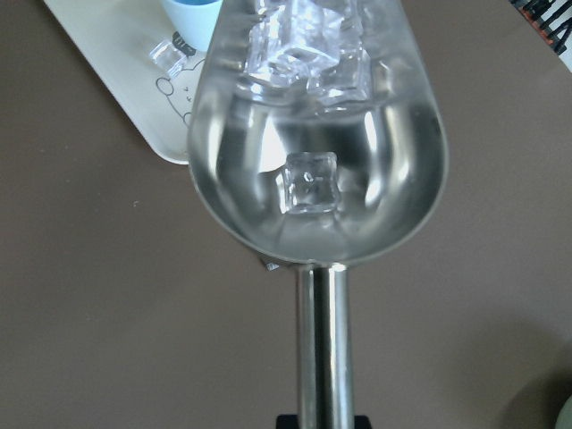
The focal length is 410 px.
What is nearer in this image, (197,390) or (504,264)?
(197,390)

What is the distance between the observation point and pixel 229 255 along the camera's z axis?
35.7 cm

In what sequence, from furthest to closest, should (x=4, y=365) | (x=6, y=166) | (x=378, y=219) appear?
1. (x=6, y=166)
2. (x=4, y=365)
3. (x=378, y=219)

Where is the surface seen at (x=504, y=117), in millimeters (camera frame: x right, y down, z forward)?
(205, -90, 389)

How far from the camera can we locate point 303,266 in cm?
12.3

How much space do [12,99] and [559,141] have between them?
0.503 m

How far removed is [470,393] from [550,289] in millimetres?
117

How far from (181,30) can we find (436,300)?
31.8 cm

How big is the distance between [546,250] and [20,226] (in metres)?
0.462

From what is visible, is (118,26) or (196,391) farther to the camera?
(118,26)

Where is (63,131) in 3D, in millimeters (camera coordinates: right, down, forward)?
(-198, -72, 365)

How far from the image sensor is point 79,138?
0.365m

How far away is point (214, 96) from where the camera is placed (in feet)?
0.623

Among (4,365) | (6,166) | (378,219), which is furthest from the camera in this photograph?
(6,166)

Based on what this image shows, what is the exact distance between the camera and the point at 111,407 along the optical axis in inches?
13.12

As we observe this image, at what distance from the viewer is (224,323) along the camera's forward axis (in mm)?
348

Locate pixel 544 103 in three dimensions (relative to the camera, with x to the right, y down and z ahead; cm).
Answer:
(24.6, -10.5, 39.3)

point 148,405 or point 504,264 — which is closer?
point 148,405

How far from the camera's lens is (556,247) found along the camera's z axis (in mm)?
373

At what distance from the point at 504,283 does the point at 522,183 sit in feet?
0.308

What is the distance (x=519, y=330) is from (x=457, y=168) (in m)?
0.152

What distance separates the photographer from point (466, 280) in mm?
365

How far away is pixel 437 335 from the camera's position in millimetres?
356
